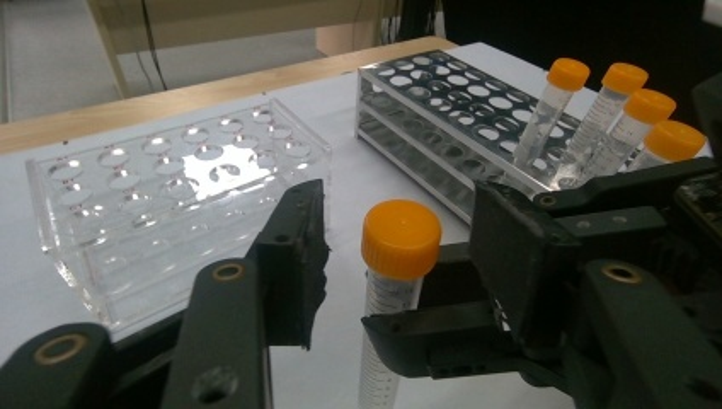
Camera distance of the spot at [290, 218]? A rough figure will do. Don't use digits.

Nine centimetres

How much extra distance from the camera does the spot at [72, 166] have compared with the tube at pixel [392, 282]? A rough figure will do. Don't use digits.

Eleven centimetres

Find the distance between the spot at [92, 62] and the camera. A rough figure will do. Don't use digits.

Two hundred three centimetres

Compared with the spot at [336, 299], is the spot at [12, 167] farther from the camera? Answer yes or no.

Yes

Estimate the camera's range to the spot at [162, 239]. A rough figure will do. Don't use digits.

Twenty centimetres

